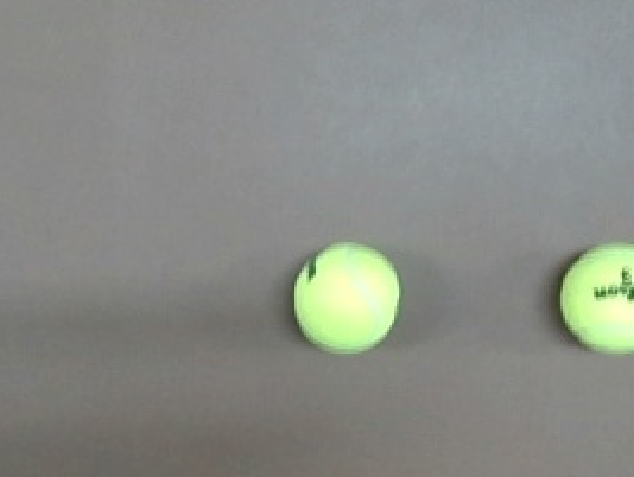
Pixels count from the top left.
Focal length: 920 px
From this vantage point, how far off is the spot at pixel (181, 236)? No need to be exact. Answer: Roughly 0.62 m.
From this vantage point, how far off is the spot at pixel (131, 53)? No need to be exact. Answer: Roughly 0.61 m.
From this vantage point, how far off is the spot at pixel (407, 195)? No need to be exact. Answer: Roughly 0.62 m.
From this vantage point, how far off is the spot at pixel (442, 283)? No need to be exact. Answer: Roughly 0.62 m.
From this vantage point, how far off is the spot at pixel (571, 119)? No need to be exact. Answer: Roughly 0.61 m.
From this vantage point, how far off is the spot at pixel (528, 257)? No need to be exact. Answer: Roughly 0.62 m.
